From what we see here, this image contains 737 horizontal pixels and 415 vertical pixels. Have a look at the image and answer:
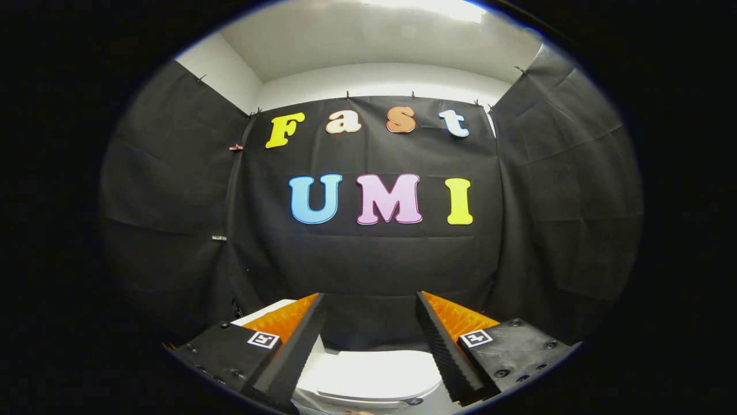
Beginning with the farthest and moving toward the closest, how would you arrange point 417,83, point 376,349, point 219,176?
point 417,83, point 219,176, point 376,349

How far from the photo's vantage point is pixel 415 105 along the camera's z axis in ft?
3.99

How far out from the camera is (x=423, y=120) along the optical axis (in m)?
1.17

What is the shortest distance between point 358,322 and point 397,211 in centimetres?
71.8

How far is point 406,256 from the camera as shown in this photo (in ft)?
2.95

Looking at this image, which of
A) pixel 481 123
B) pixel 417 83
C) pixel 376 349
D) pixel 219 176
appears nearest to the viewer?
pixel 376 349

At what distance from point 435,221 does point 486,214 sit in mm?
324

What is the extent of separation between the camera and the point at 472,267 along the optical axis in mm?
879

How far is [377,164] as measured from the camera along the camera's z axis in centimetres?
104.9

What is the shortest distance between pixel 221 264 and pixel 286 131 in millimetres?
1164

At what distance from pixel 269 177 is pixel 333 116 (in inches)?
27.34

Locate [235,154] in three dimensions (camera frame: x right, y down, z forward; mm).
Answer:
(-1099, -556, 1125)

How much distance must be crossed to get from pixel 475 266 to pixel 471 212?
1.091 feet

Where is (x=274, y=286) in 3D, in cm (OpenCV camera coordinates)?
(-57.7, 47.9, 92.3)

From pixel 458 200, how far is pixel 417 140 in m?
0.52

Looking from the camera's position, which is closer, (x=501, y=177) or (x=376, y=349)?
(x=376, y=349)

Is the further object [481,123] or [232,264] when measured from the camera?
[481,123]

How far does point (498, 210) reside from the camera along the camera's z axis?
3.074 feet

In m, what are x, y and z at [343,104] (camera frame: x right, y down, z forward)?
(-0.240, -1.011, 1.240)

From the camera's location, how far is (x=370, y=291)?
88.5cm

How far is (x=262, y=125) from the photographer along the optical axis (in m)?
1.22

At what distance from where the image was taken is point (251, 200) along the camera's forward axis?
39.80 inches
